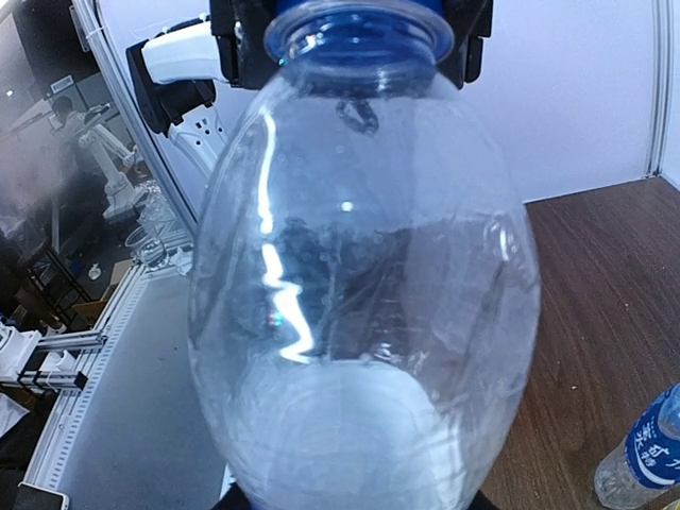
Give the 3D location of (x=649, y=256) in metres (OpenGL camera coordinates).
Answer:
(0.467, -0.006, -0.416)

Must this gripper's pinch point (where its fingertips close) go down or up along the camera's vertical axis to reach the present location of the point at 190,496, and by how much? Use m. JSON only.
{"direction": "down", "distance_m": 0.243}

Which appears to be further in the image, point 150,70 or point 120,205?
point 120,205

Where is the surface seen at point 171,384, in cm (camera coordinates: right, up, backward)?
(-27.1, -20.5, -49.5)

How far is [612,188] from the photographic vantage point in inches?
22.05

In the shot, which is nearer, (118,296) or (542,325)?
(542,325)

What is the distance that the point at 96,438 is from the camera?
17.19 inches

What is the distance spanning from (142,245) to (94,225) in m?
2.879

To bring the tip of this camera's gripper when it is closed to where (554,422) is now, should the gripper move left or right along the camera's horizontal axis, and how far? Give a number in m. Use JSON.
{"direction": "right", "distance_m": 0.220}

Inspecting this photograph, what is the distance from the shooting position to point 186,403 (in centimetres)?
46.0

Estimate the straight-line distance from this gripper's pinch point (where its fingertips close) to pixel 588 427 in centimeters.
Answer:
34.6

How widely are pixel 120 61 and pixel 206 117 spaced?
0.294 metres

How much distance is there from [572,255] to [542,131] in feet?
0.799

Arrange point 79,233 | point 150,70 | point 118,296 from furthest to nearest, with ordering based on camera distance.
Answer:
1. point 79,233
2. point 118,296
3. point 150,70

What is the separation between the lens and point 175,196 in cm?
65.3

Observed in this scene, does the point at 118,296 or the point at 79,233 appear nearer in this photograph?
the point at 118,296

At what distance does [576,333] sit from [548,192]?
0.362m

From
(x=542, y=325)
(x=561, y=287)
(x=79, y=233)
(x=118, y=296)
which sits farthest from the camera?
(x=79, y=233)

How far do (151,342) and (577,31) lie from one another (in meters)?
0.939

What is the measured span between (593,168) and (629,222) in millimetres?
171

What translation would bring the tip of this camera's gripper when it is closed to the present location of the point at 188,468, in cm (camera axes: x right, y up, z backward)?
(-20.2, -22.1, -28.3)

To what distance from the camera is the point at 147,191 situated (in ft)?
3.624

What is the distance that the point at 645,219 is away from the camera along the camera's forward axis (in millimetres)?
473

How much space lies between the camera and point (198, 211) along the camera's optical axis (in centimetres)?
68.3

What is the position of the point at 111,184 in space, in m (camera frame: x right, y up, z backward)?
(-0.829, 0.242, -1.079)

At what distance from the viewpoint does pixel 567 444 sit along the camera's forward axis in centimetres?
28.4

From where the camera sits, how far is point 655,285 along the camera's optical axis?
1.243ft
